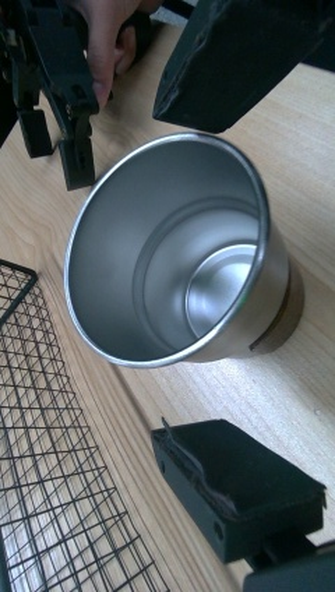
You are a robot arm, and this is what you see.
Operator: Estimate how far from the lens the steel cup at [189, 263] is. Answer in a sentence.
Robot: The camera is separated from the steel cup at [189, 263] by 155 mm.
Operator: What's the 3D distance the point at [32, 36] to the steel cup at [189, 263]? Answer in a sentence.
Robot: From the point at [32, 36] to the steel cup at [189, 263] it is 174 mm.
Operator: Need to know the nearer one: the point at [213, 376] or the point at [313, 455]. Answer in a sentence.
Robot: Looking at the point at [213, 376] and the point at [313, 455], what sits nearer the lens is the point at [313, 455].
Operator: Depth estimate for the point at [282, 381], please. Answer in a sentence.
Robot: The depth of the point at [282, 381] is 145 mm.
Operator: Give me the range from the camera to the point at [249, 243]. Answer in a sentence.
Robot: Looking through the camera, the point at [249, 243] is about 147 mm away.
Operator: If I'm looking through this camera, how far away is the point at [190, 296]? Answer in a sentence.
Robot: The distance between the lens and the point at [190, 296] is 158 mm.
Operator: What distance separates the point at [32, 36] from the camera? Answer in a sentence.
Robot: In camera coordinates, the point at [32, 36] has a depth of 186 mm.
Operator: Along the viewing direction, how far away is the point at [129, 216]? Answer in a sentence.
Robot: The camera's distance to the point at [129, 216] comes out to 132 mm.
